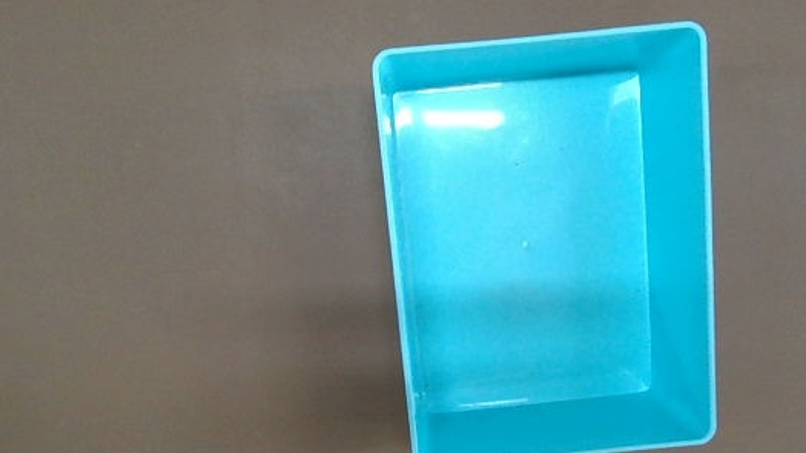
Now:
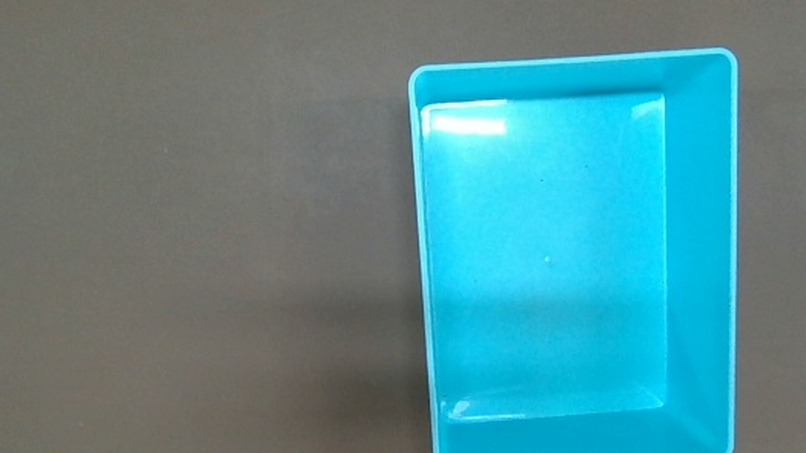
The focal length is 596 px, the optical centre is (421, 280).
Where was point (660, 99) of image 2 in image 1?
[635, 77]
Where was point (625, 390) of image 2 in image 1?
[608, 375]
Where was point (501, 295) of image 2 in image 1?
[479, 282]
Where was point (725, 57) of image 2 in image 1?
[694, 31]
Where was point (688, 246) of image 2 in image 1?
[666, 227]
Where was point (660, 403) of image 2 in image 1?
[644, 386]
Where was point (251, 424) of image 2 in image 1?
[231, 419]
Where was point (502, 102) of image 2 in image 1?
[474, 85]
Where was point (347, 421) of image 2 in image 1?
[328, 413]
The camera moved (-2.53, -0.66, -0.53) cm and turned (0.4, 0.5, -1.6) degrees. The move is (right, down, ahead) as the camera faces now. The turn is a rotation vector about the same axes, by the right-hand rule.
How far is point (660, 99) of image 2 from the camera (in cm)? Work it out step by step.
Same point in image 1: (635, 77)
Lens distortion: small
With the camera's turn undone = (635, 77) rotated by (-0.4, -0.5, 1.6) degrees = (634, 88)
Disparity in x = 634 - 660 = -26 px
Pixels from centre = 634 - 421 = 213 px
Depth = (focal length * move right - pixels from centre * move ahead) / disparity = (596 * (-2.53) - 213 * (-0.53)) / (-26) = (-1507.88 - (-112.89)) / (-26) = -1394.99 / (-26) = 53.7 cm
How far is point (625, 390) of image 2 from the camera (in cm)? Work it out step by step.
Same point in image 1: (608, 375)
Lens distortion: small
With the camera's turn undone = (608, 375) rotated by (-0.4, -0.5, 1.6) degrees = (600, 384)
Disparity in x = 600 - 625 = -25 px
Pixels from centre = 600 - 421 = 179 px
Depth = (focal length * move right - pixels from centre * move ahead) / disparity = (596 * (-2.53) - 179 * (-0.53)) / (-25) = (-1507.88 - (-94.87)) / (-25) = -1413.01 / (-25) = 56.5 cm
